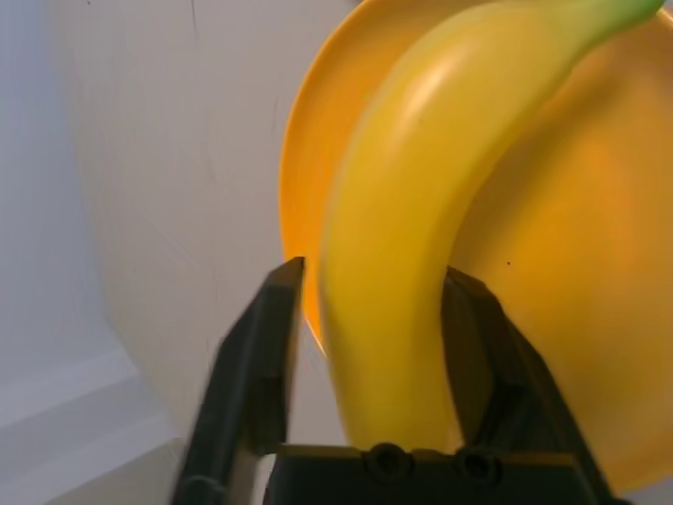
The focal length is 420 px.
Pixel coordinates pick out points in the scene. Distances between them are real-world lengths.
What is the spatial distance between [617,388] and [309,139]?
0.518 feet

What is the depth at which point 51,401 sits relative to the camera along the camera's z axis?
2.224 ft

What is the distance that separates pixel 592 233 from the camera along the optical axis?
0.123m

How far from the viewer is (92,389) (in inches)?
27.73

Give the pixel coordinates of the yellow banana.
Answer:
(409, 200)

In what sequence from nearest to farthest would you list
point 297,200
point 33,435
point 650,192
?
point 650,192 < point 297,200 < point 33,435

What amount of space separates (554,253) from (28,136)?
67.2cm

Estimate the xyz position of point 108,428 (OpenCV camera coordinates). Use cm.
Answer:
(-37.5, 28.8, 68.2)

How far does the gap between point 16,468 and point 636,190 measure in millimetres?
852

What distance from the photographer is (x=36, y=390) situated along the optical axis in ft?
2.221

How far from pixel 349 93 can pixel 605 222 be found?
0.111 m

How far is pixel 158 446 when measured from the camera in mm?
689

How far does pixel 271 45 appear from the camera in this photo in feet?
0.722

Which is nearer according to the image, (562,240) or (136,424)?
(562,240)

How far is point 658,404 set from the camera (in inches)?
4.61

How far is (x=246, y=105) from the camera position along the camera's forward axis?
0.829 feet

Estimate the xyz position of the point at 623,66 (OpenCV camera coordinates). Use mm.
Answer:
(73, -48, 105)

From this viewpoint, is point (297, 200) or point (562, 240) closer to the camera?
point (562, 240)
